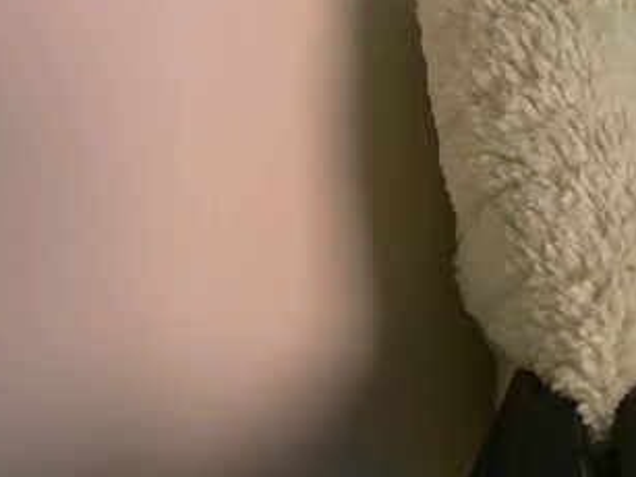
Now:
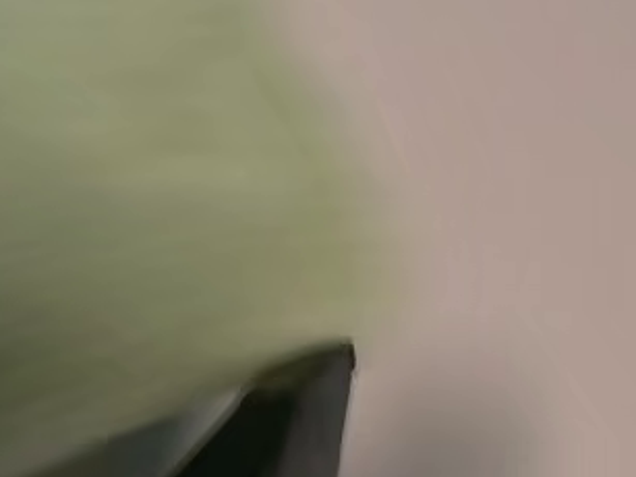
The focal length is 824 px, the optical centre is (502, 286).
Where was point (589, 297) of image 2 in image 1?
out of view
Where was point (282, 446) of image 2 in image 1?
on the gripper
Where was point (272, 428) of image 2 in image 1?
on the gripper
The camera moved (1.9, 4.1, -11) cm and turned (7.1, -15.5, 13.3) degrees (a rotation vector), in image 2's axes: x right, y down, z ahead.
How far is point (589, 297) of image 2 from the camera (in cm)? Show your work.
Same point in image 1: out of view, so can't triangulate
Depth ≈ 23.2 cm
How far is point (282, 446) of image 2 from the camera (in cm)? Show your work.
Same point in image 1: it moves with the camera, so can't triangulate
Depth ≈ 9.3 cm
